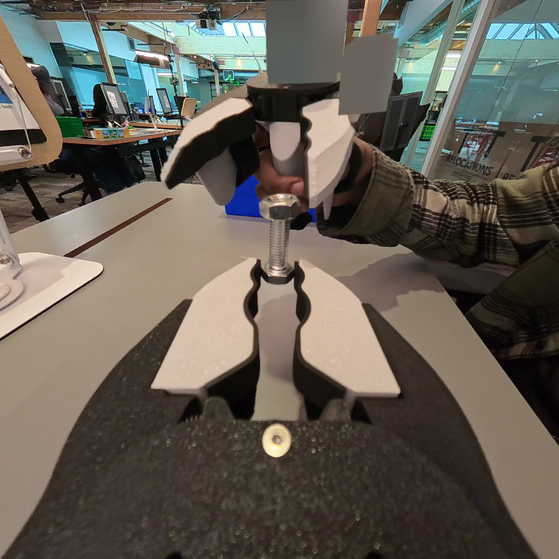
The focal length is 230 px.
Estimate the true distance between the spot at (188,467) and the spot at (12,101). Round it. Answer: 43 cm.
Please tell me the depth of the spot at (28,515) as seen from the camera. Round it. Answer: 14 cm.
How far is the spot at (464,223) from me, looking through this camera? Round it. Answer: 31 cm.
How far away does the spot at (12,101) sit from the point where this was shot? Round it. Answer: 27 cm.
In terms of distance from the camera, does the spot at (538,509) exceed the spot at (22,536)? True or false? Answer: True.
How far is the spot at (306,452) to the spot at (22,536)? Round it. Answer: 5 cm.
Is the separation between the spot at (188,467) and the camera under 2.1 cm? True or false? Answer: False.
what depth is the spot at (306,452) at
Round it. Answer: 5 cm.
